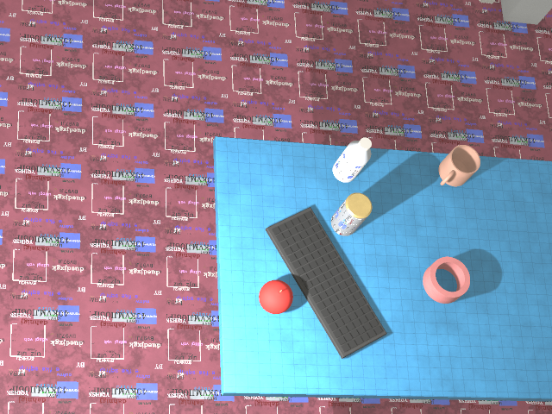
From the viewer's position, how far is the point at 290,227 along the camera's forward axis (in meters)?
2.961

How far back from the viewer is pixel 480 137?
422.3 cm

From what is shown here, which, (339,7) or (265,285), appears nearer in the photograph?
(265,285)

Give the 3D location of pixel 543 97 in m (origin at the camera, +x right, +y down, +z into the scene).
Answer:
(0.945, -0.385, 4.360)

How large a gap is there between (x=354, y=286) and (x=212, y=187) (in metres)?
1.042

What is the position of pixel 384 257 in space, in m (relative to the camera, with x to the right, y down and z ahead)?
(0.264, 0.123, 3.017)

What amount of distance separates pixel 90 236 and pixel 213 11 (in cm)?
92.3

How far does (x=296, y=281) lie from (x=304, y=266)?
0.039m

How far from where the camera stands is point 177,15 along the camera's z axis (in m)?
4.090

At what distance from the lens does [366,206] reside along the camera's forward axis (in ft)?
9.571

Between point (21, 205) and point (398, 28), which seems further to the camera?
point (398, 28)

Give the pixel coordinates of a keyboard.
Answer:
(326, 282)

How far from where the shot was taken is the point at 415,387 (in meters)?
2.905

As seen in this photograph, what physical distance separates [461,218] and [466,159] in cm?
15.6

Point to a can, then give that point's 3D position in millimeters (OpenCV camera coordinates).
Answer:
(351, 214), at (177, 17, 2902)

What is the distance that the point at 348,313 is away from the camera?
2.917 metres

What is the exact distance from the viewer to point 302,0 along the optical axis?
424.6 cm

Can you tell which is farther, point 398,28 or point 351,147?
point 398,28

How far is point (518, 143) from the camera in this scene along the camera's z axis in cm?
425.5
